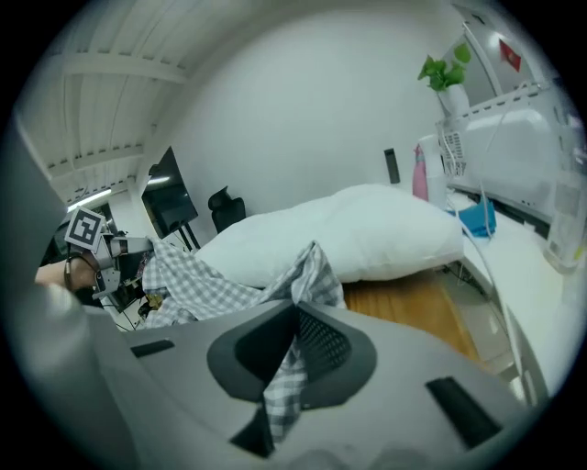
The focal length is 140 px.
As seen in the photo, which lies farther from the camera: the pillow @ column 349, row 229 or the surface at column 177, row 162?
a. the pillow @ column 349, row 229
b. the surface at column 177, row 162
b. the surface at column 177, row 162
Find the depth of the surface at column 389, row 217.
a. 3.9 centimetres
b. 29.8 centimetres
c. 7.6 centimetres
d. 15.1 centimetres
d. 15.1 centimetres
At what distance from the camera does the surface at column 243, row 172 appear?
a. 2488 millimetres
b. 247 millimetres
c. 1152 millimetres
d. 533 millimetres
c. 1152 millimetres
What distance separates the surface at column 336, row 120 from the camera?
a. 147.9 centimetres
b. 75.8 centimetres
b. 75.8 centimetres
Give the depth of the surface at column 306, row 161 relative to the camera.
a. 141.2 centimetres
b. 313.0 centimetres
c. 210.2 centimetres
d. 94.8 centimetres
d. 94.8 centimetres
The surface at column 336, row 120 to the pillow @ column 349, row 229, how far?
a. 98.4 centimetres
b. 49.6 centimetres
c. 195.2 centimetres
a. 98.4 centimetres
